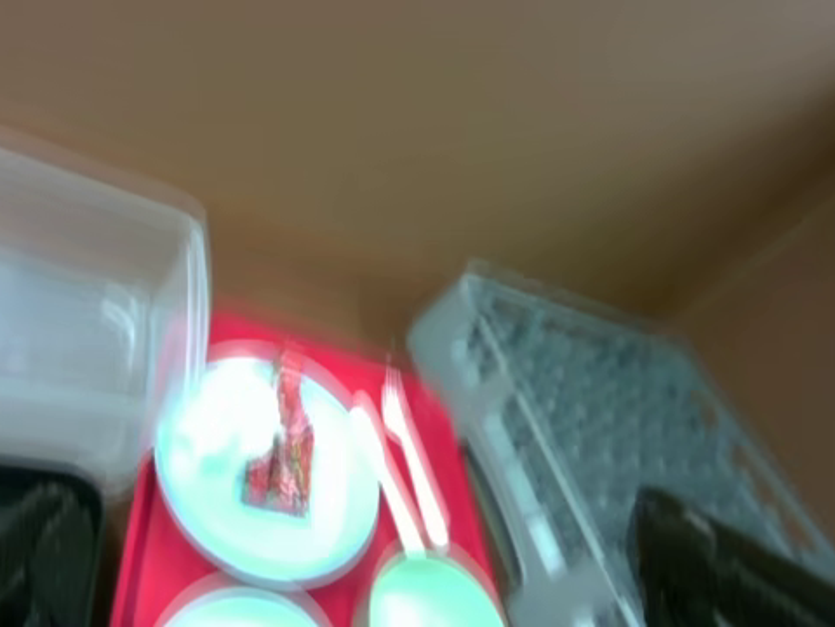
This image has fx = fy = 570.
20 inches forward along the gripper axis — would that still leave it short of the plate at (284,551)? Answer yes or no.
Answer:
No.
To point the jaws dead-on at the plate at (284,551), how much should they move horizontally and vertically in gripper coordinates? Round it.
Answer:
Left 5 centimeters, down 25 centimeters.
